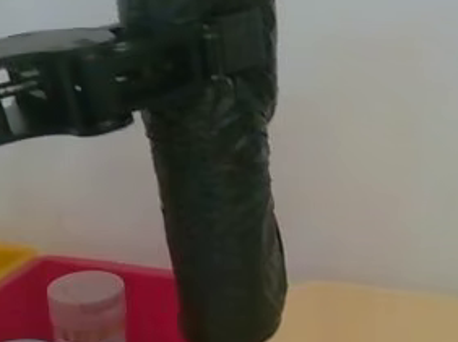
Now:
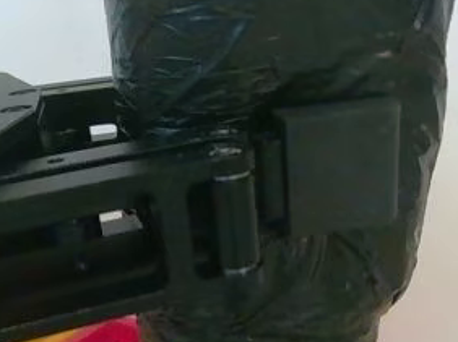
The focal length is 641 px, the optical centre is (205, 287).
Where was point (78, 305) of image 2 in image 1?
moved
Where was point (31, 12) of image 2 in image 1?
out of view
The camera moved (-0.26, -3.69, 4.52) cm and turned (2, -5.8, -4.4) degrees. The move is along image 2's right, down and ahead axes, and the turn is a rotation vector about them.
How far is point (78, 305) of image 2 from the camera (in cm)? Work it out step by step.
Match in image 1: it moved, so can't triangulate
Estimated depth ~ 8.2 cm
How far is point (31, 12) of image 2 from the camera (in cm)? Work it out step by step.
Match in image 1: out of view, so can't triangulate
Estimated depth ~ 47.1 cm
